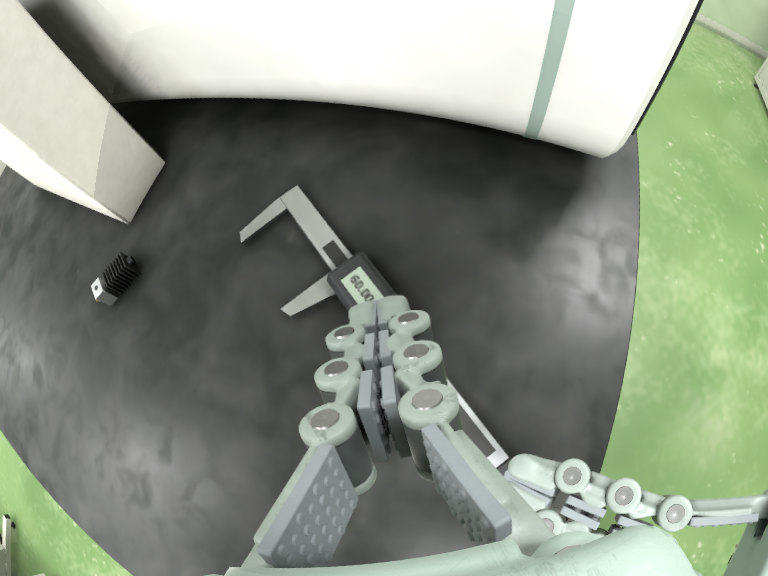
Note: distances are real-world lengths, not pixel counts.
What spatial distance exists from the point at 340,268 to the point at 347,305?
0.023m

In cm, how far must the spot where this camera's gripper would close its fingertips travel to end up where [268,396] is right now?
10.9

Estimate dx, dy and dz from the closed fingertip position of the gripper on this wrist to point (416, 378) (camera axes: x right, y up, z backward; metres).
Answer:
(0.009, -0.004, 0.047)

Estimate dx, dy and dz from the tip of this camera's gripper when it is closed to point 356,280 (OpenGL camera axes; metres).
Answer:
(-0.016, 0.025, -0.069)

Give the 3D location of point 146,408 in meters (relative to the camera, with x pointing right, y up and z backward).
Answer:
(-0.172, -0.087, -0.225)

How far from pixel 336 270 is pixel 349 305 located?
23 millimetres

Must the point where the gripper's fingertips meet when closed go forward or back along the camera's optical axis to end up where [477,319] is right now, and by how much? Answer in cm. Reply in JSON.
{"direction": "forward", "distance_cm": 6.7}

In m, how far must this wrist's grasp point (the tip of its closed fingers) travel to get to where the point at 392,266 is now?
0.091

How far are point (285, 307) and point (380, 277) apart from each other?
6.3 centimetres

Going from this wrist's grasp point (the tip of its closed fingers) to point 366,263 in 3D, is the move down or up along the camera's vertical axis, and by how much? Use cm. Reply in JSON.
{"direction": "up", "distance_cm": 3.5}

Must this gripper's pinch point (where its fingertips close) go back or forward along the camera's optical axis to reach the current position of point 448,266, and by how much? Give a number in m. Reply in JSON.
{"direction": "forward", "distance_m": 0.079}

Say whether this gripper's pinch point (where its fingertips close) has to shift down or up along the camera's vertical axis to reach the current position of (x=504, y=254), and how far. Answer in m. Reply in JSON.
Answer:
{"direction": "up", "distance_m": 0.042}

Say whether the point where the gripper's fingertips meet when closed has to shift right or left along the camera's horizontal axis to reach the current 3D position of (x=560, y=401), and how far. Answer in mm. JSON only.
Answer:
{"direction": "right", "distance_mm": 101}

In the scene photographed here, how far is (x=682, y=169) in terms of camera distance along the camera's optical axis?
1167 mm

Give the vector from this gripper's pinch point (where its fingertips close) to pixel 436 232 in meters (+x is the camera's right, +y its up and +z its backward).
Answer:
(0.033, 0.056, -0.087)

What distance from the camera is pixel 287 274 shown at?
241 mm

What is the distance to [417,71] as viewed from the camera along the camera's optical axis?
17.7cm

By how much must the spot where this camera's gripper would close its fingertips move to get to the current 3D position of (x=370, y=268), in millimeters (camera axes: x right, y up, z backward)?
(-8, 32, -71)

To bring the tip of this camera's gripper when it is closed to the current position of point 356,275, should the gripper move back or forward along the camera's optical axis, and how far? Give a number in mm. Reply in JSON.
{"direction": "forward", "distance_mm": 70}

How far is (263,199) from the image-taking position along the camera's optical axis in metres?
0.263
